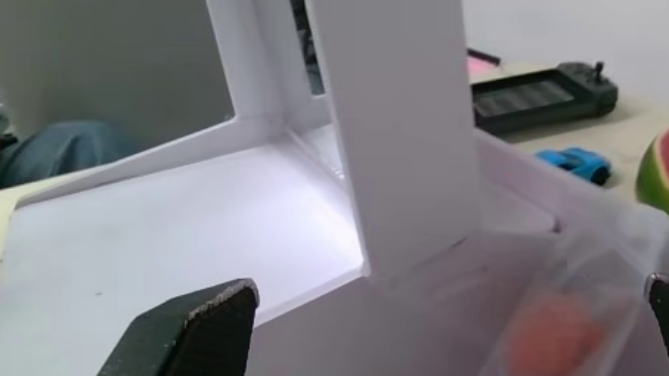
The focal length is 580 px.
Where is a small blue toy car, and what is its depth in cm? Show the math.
Location: (597, 162)
Opposite edges: (554, 150), (609, 175)
Size in the image = √((609 − 554)² + (175 − 150)²) = 60 px
Real size ≈ 5.1 cm
Distance = focal length × real size / size in the image = 580 × 5.1 / 60 = 49.3 cm
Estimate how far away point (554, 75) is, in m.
0.68
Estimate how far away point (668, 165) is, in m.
0.45
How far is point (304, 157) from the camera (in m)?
0.28
